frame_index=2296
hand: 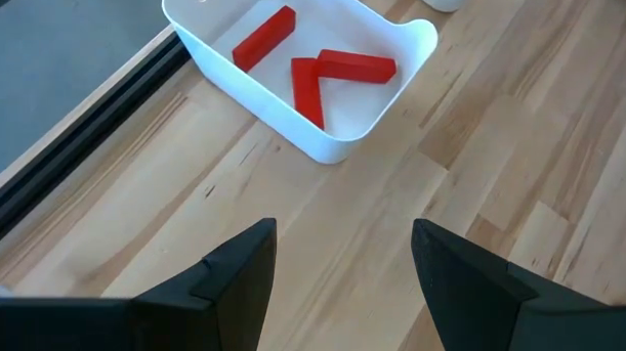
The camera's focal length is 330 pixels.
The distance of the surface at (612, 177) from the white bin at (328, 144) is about thirty-one centimetres.
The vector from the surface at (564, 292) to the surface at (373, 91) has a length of thirty centimetres.
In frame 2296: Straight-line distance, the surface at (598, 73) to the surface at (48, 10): one hundred eighty centimetres.
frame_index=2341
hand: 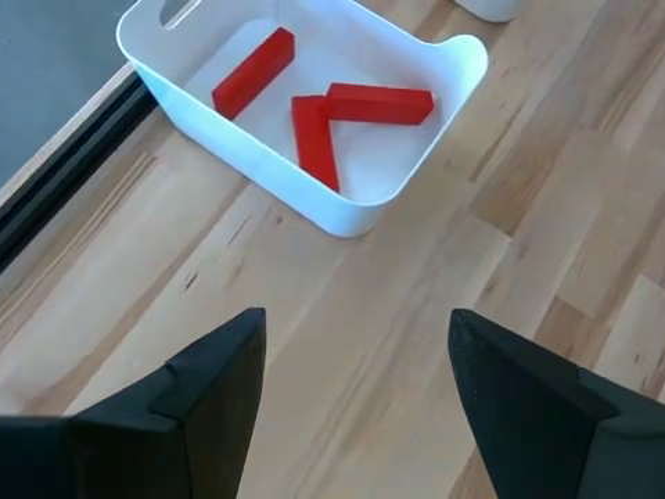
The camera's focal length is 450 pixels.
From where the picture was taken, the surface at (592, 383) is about seven centimetres away.
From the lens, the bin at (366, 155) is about thirty-three centimetres away.
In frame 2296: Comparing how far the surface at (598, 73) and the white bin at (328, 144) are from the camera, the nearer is the white bin at (328, 144).
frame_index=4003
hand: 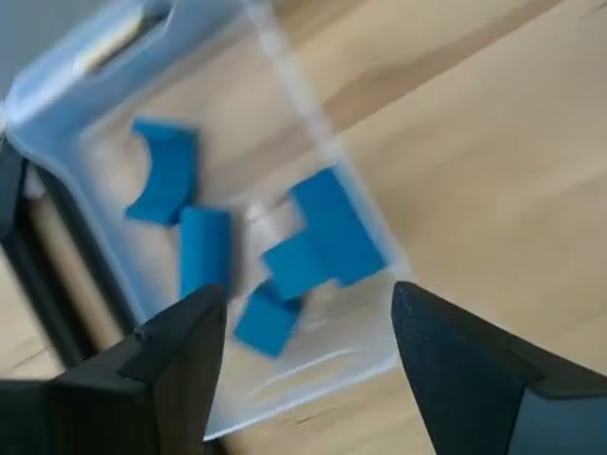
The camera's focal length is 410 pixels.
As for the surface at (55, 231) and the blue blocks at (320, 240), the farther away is the surface at (55, 231).
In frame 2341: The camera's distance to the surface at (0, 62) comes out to one hundred thirty-five centimetres.
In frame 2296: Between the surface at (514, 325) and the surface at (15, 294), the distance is thirty-five centimetres.
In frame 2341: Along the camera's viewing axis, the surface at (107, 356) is twenty-eight centimetres out.
